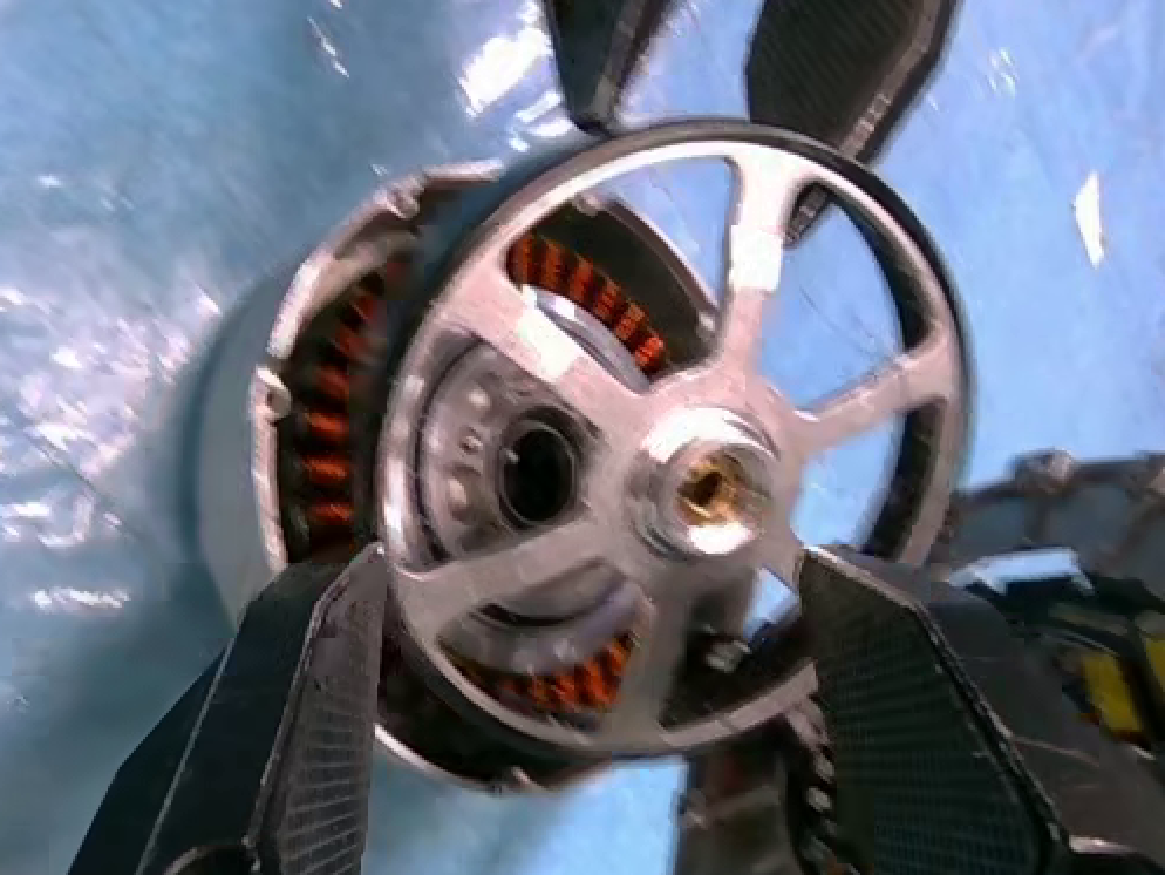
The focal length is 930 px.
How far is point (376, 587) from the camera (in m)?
0.094
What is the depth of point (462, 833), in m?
0.169
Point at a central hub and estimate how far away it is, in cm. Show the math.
Position in the image: (699, 486)
Endpoints: (702, 411), (702, 554)
Span in the image = 554 - 411 = 143 px
Actual span ≈ 1.6 cm
Depth = focal length * actual span / span in the image = 930 * 1.6 / 143 = 10.4 cm
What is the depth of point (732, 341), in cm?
10.3
